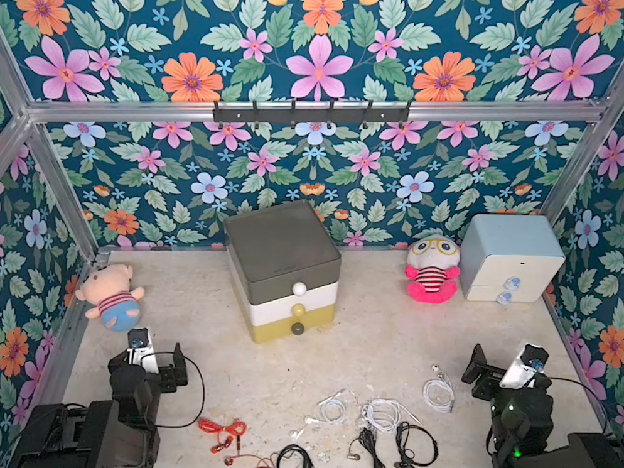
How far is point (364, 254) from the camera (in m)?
1.221
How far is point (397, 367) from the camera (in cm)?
100.7
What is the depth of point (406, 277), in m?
1.156
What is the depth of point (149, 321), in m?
1.093
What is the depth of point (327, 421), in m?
0.918
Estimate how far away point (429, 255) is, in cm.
111.7
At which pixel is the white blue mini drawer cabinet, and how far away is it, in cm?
(493, 259), 100.5 cm
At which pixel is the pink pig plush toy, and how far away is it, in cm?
(107, 286), 105.9 cm
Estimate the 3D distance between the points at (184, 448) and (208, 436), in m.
0.049
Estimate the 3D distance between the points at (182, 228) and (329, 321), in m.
0.468
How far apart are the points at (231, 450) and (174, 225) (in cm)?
60.6
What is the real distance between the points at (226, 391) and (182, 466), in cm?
17.2
